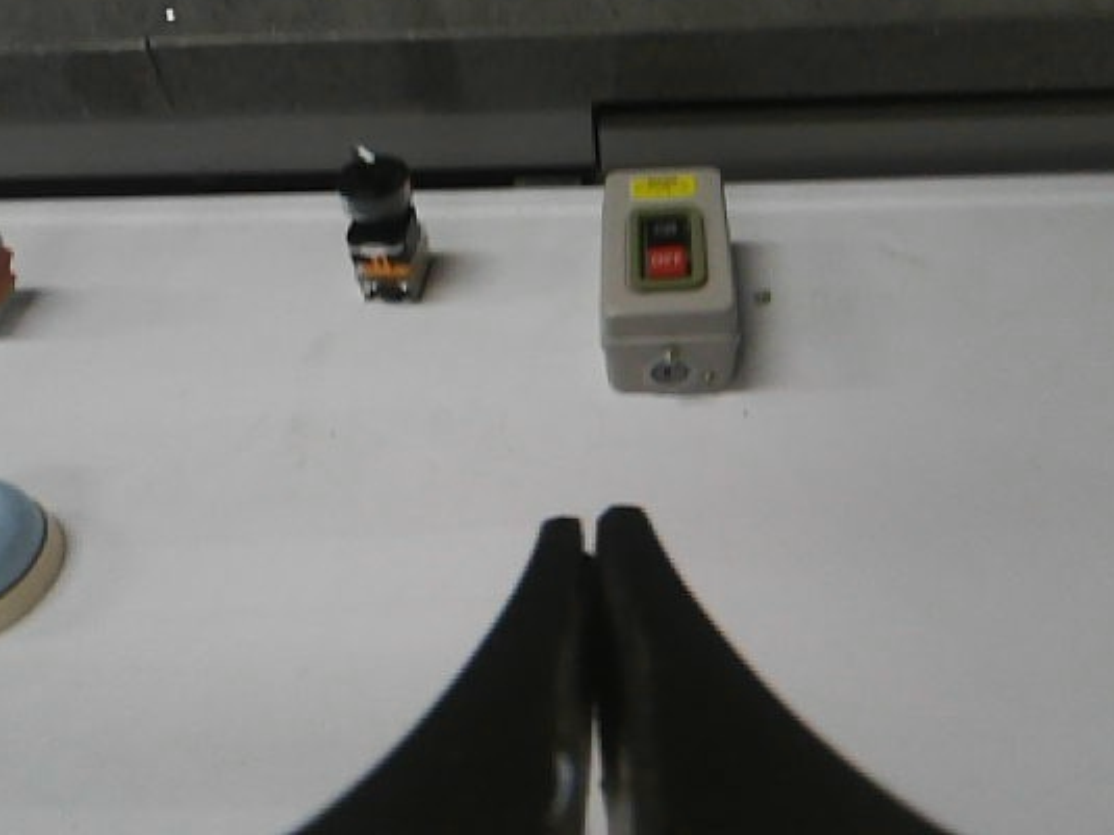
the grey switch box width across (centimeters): 6
